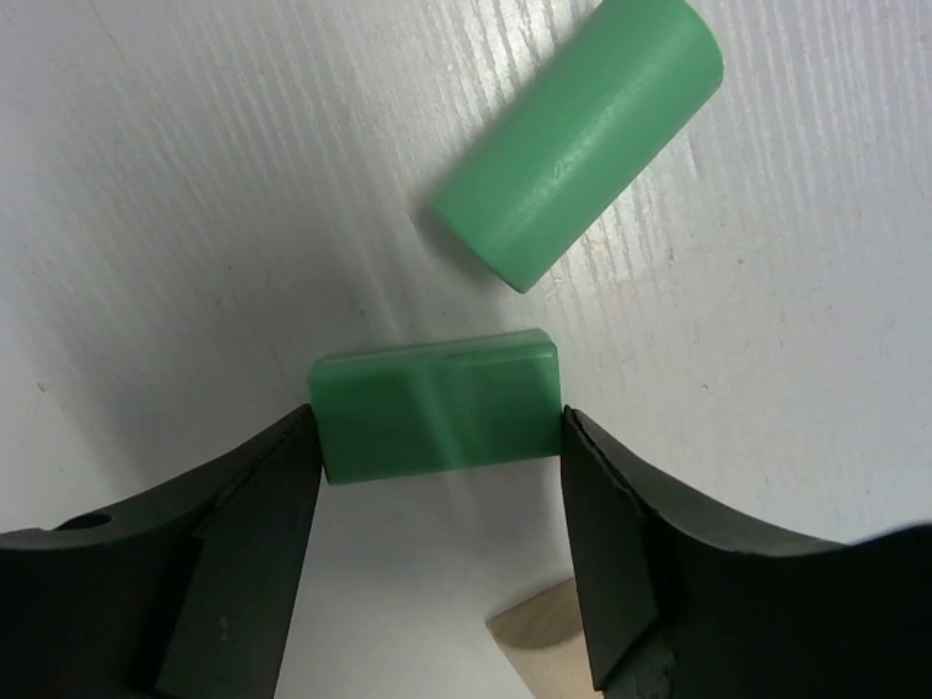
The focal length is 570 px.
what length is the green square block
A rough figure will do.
roughly 6 cm
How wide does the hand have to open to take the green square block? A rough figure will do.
roughly 3 cm
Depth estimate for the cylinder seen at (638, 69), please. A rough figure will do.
roughly 11 cm
